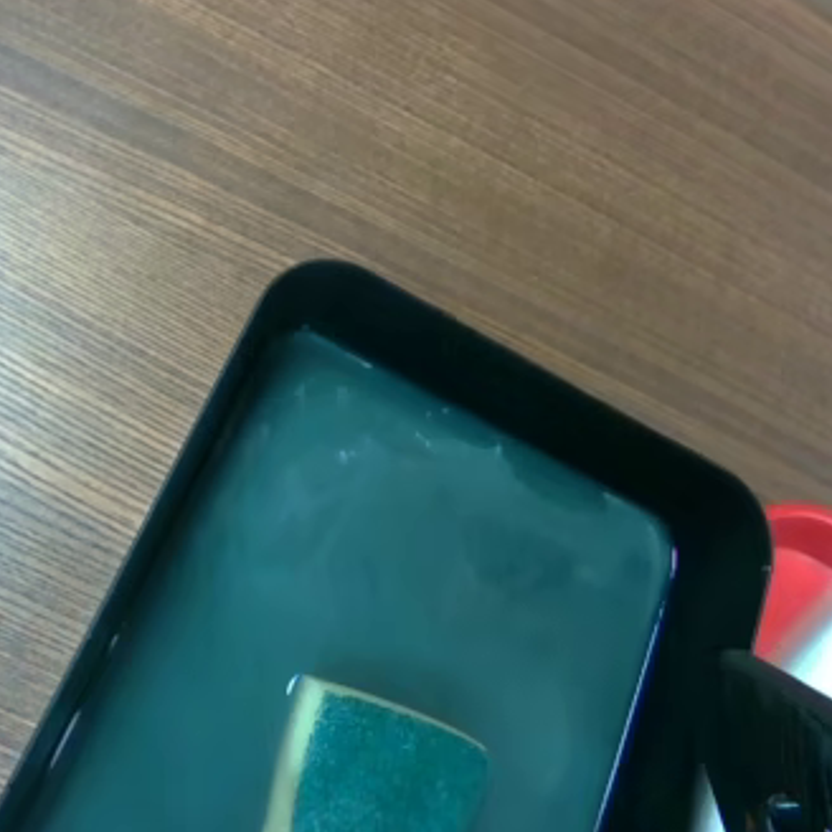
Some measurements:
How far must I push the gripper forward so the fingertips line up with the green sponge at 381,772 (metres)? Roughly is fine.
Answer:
0.09 m.
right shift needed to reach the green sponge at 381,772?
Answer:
Yes.
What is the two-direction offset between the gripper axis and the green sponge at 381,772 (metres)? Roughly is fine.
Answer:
0.02 m right / 0.12 m down.
